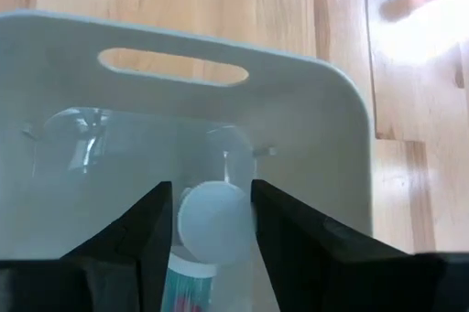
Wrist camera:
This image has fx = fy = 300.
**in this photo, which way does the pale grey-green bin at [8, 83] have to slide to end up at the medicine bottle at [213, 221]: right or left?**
right

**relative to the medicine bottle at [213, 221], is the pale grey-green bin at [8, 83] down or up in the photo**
up

